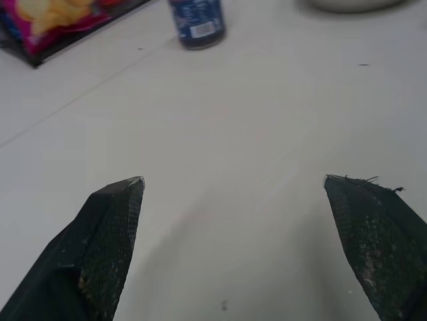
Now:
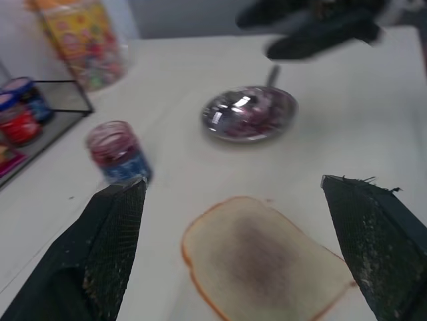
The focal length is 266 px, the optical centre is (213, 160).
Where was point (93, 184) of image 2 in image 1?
[163, 39]
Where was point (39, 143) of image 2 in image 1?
[123, 9]
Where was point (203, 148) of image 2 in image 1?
[292, 14]
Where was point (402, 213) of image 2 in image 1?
on the gripper
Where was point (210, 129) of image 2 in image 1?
out of view
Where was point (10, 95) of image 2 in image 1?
out of view
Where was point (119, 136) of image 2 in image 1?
out of view
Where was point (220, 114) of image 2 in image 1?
out of view
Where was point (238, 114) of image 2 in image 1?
out of view
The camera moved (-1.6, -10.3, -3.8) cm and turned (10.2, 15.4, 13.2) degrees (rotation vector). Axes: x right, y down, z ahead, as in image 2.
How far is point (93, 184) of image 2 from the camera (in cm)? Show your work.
Match in image 1: (163, 39)
Lens distortion: small
Corrected for the turn = (163, 39) rotated by (-10.2, -15.4, -13.2) degrees = (66, 106)
Shift in y = 106 − 184 = -78 px
Pixels from centre = 106 − 160 = -54 px
Depth = (focal length × move down − pixels from centre × move ahead) / shift = (266 × (-10.3) − (-54) × (-3.8)) / (-78) = (-2739.8 − 205.2) / (-78) = -2945 / (-78) = 37.8 cm
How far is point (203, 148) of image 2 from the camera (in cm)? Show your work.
Match in image 1: (292, 14)
Lens distortion: small
Corrected for the turn = (292, 14) rotated by (-10.2, -15.4, -13.2) degrees = (189, 69)
Shift in y = 69 − 148 = -79 px
Pixels from centre = 69 − 160 = -91 px
Depth = (focal length × move down − pixels from centre × move ahead) / shift = (266 × (-10.3) − (-91) × (-3.8)) / (-79) = (-2739.8 − 345.8) / (-79) = -3085.6 / (-79) = 39.1 cm
